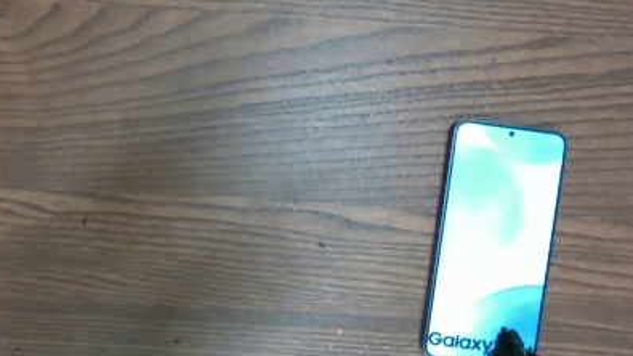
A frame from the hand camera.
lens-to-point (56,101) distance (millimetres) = 318
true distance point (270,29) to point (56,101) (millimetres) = 147
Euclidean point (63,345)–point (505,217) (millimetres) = 304
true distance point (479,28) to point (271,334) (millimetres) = 246
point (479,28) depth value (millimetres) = 364
